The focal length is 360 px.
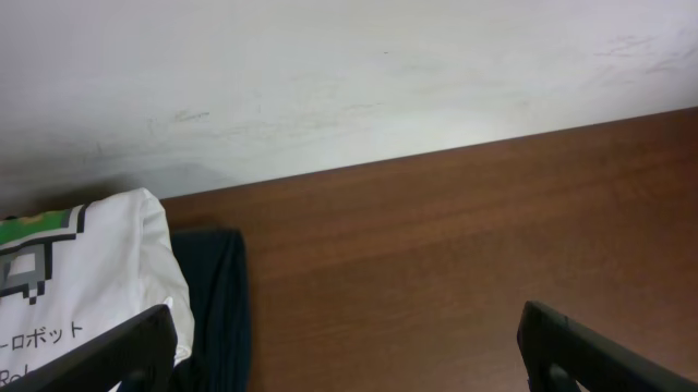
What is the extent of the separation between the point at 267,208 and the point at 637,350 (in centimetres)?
55.1

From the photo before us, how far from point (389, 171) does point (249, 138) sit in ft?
0.760

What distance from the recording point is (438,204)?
552 millimetres

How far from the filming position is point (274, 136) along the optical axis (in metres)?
0.454

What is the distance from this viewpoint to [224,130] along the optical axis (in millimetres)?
417

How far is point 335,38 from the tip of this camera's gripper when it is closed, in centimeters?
30.6

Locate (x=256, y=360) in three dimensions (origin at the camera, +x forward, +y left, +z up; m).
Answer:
(0.440, 0.117, -0.205)

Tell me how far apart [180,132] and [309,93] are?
0.154 meters

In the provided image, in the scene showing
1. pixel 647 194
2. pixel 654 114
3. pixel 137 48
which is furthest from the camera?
pixel 654 114

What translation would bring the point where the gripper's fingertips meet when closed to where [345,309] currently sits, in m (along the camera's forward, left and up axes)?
(0.379, 0.006, -0.118)

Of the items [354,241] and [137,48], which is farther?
[354,241]

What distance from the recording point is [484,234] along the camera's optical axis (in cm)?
53.5

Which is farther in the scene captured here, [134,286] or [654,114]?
[654,114]

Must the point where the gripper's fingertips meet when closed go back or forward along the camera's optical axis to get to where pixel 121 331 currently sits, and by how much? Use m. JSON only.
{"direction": "back", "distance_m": 0.019}

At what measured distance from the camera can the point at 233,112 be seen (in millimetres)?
397

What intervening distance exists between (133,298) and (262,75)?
24.8 centimetres

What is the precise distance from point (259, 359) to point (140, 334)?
40.6cm

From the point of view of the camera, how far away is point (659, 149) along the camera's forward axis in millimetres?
629

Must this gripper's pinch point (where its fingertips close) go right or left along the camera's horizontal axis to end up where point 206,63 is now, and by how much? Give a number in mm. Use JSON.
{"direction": "left", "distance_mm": 133}

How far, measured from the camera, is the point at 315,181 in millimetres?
555

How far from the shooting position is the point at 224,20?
0.962 feet

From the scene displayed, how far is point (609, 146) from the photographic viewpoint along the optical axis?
0.625 meters

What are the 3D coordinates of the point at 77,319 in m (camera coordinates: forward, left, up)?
(0.316, 0.246, -0.111)

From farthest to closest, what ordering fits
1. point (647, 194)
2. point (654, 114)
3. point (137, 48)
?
1. point (654, 114)
2. point (647, 194)
3. point (137, 48)

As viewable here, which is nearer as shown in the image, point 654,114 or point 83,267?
point 83,267

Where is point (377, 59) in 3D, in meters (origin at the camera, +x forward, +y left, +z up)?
(0.375, -0.029, 0.146)

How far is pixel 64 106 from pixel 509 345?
57.8 cm
